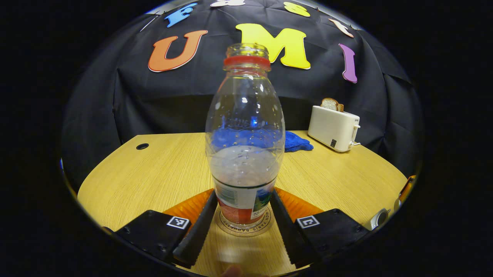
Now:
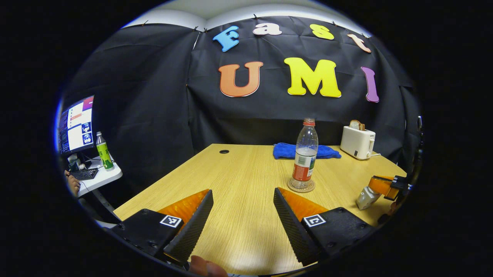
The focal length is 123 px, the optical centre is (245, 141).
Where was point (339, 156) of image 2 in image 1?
[310, 147]
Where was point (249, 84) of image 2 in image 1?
[182, 54]
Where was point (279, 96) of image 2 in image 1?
[219, 65]
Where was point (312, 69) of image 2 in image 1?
[273, 35]
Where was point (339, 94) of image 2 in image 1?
[307, 66]
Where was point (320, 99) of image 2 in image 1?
[279, 70]
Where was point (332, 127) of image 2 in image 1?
[295, 105]
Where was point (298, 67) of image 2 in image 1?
[253, 32]
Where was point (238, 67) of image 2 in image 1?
[177, 38]
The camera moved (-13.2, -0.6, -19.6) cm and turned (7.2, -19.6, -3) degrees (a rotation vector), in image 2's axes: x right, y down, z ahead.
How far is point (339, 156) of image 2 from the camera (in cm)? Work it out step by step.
In image 1: (310, 147)
Lens distortion: too large to triangulate
Depth ≈ 45.5 cm
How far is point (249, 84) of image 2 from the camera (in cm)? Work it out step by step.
In image 1: (182, 54)
Lens distortion: too large to triangulate
Depth ≈ 67.5 cm
